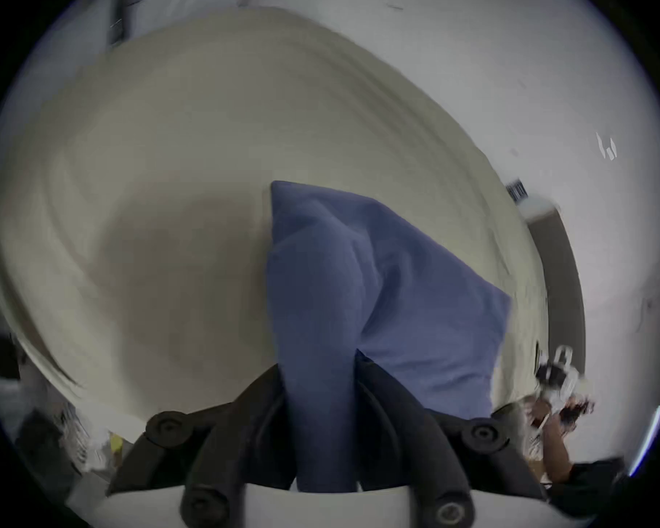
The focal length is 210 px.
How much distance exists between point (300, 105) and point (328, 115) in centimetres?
3.6

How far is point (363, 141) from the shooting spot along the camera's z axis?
0.226m

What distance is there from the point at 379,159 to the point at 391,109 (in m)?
0.187

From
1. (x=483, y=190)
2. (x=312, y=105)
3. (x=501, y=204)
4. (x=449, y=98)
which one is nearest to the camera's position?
(x=312, y=105)

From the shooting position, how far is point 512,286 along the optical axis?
0.373 metres

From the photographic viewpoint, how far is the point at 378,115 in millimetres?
269

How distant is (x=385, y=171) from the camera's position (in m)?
0.226

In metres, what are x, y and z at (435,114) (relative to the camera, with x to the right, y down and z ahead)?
(0.346, -0.494, 0.502)

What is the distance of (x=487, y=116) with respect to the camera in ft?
2.191

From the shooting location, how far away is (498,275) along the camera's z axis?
0.329 m

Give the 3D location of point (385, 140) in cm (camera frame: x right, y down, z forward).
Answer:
(7.7, -17.4, 24.9)

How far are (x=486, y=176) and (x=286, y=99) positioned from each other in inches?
28.66

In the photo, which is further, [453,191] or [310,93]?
[453,191]

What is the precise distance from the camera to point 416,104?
42.2 centimetres

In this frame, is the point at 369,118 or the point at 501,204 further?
the point at 501,204

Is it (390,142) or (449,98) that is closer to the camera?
(390,142)

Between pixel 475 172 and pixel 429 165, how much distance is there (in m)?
0.324

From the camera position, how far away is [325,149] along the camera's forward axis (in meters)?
0.188

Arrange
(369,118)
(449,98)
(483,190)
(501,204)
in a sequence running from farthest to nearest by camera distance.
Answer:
(449,98)
(501,204)
(483,190)
(369,118)

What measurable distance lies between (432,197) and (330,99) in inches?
7.95

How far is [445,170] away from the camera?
1.047 ft

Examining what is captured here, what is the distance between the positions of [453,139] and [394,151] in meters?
0.406

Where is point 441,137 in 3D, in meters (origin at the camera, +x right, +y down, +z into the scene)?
(0.279, -0.317, 0.401)
